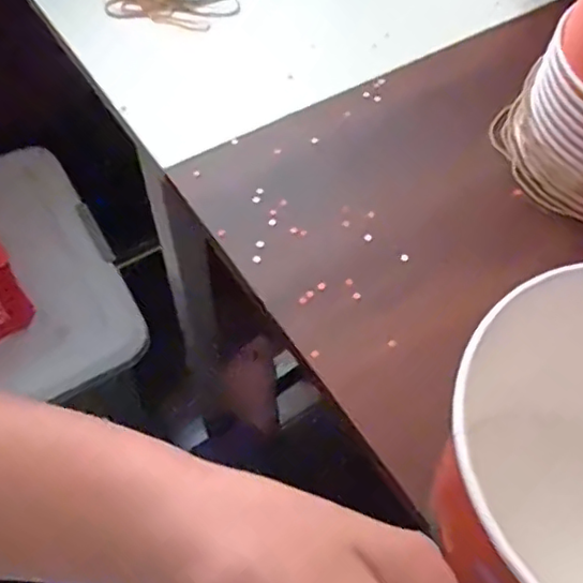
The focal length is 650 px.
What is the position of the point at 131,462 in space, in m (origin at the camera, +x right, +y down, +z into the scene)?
(-0.053, 0.057, 0.218)

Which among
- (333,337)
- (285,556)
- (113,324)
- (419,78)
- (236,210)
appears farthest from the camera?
(113,324)

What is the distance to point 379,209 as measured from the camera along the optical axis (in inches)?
18.68

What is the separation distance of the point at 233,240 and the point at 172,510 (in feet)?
0.889

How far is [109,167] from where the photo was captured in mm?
820

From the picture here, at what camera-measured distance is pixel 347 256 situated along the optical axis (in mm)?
449

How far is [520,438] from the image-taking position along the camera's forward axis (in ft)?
1.120

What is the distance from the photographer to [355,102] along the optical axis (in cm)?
53.6

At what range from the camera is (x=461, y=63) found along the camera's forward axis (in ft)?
1.872

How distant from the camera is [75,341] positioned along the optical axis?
899 mm

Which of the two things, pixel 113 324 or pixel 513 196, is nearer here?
pixel 513 196

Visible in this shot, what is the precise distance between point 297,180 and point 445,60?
204 millimetres

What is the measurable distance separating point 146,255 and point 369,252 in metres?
0.511

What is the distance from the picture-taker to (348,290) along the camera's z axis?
432 millimetres

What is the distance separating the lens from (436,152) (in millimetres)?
508

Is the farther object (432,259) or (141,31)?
(141,31)

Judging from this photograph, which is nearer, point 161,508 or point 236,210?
point 161,508

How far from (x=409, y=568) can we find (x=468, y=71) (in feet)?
1.564

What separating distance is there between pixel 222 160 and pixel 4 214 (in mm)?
433

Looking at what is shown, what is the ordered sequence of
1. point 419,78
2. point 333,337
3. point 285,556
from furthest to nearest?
point 419,78
point 333,337
point 285,556

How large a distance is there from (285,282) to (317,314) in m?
0.032

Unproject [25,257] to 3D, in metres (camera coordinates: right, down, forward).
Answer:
(-0.341, -0.044, 0.845)

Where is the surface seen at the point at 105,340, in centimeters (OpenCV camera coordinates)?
(-25.7, 6.7, 90.7)
